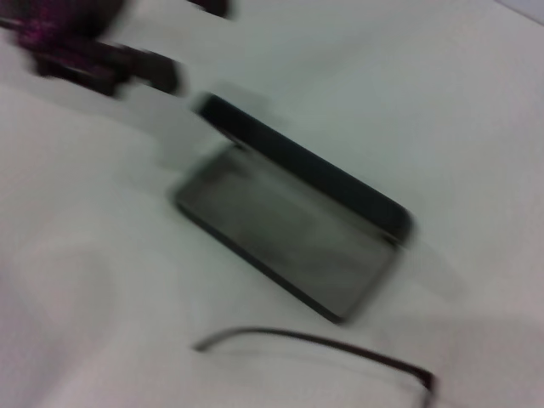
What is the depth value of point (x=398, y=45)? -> 43.9 centimeters
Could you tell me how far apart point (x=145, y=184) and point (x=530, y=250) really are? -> 26.5 centimeters
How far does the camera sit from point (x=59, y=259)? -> 34.1 centimeters
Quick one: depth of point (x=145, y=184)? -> 37.0 centimeters
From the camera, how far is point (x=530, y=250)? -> 33.8 centimeters
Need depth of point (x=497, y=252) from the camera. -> 33.8 centimeters
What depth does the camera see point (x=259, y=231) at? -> 34.4 centimeters
